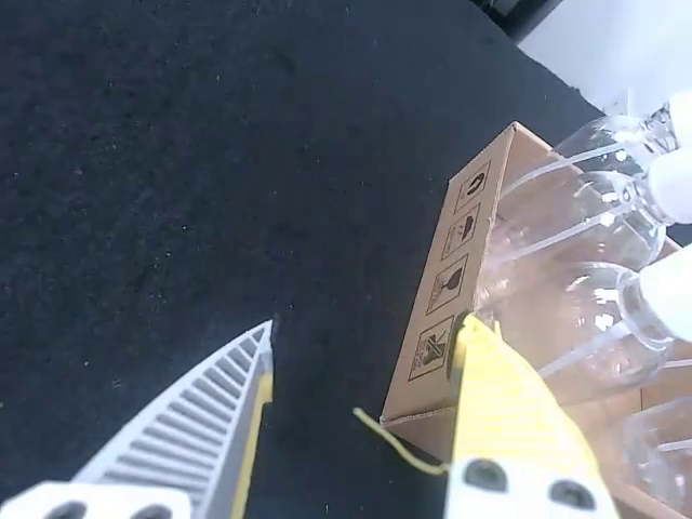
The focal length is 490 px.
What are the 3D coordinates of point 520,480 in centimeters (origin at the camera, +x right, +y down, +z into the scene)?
(2.9, 3.5, 7.6)

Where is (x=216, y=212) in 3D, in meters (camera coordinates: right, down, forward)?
(-0.049, -0.018, 0.206)

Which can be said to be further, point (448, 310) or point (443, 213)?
point (443, 213)

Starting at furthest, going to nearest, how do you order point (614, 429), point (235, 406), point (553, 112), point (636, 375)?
point (553, 112) > point (614, 429) > point (636, 375) > point (235, 406)

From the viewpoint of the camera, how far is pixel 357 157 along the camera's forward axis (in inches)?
10.12

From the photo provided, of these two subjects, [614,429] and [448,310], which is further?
[614,429]

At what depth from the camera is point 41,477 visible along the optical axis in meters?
0.143

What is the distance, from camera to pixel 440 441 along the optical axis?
7.34 inches

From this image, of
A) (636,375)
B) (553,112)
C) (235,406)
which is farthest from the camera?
(553,112)

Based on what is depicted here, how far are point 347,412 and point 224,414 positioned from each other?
4.25 inches

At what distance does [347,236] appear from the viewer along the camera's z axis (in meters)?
0.232

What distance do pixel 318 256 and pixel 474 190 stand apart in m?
0.084

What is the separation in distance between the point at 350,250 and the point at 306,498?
10.5 cm

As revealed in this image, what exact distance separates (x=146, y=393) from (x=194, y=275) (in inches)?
1.83

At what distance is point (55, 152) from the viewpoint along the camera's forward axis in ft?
0.612

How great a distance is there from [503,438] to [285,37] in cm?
24.7

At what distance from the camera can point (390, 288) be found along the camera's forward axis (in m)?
0.230

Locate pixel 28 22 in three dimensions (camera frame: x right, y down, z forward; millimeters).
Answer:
(-128, -97, 205)

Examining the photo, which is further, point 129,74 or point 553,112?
point 553,112

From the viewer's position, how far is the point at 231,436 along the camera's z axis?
9.1 cm

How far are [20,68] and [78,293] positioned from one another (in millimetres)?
98

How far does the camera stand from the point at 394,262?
0.237 metres

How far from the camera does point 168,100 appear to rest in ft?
0.719
